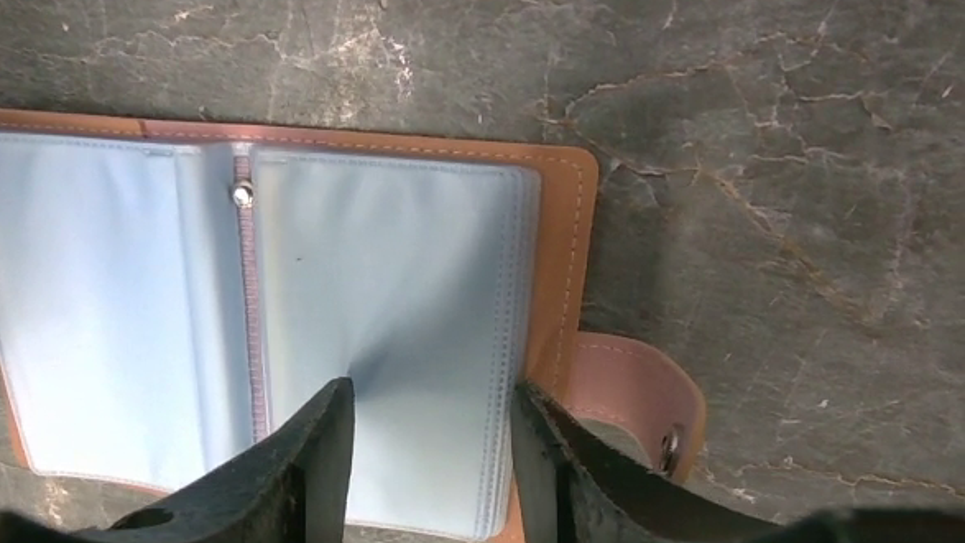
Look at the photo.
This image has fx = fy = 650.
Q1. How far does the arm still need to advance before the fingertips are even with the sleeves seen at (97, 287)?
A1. The approach depth from the fingertips to the sleeves seen at (97, 287) is about 2.5 centimeters.

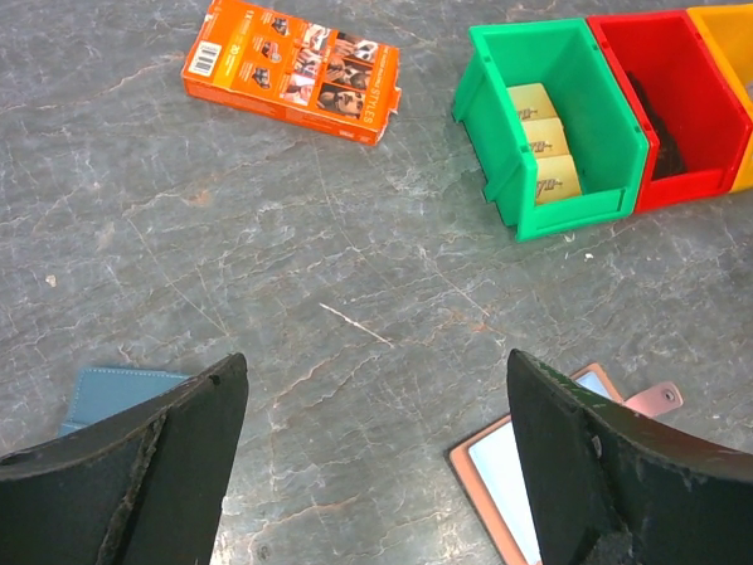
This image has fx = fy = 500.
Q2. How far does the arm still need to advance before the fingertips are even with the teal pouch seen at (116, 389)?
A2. The approach depth from the fingertips to the teal pouch seen at (116, 389) is about 9.2 centimeters.

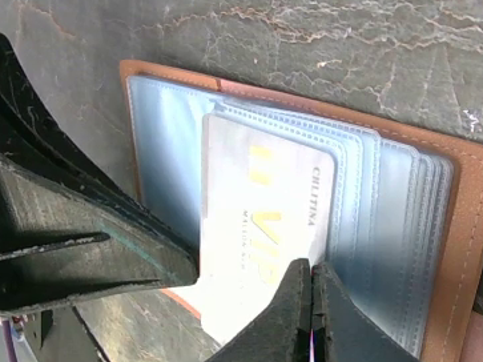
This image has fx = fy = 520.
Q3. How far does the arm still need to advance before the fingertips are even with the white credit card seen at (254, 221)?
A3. The approach depth from the fingertips to the white credit card seen at (254, 221) is about 2.1 centimeters.

